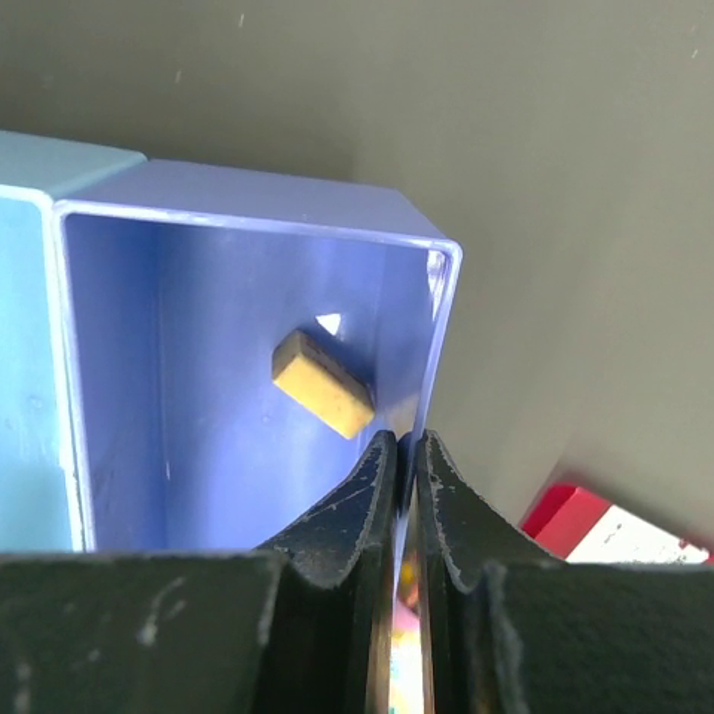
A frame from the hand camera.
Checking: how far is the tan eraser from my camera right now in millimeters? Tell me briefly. The camera is separated from the tan eraser by 183 millimeters.
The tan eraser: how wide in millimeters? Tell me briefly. The true width of the tan eraser is 18 millimeters.
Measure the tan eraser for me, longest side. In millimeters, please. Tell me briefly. The physical length of the tan eraser comes to roughly 39 millimeters.
